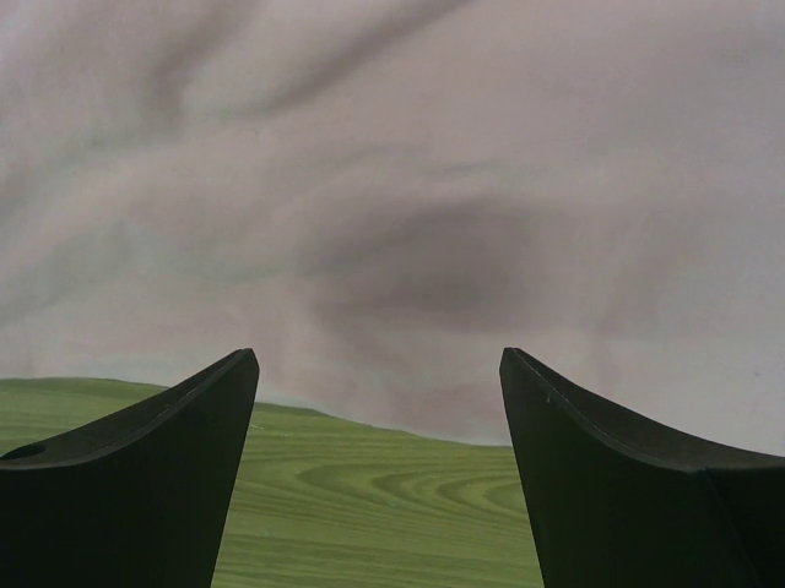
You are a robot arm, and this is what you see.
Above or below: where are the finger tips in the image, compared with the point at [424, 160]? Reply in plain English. In the image, the finger tips are below the point at [424, 160].
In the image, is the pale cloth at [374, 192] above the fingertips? Yes.
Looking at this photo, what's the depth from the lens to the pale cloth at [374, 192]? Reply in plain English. The depth at the pale cloth is 6.6 inches.
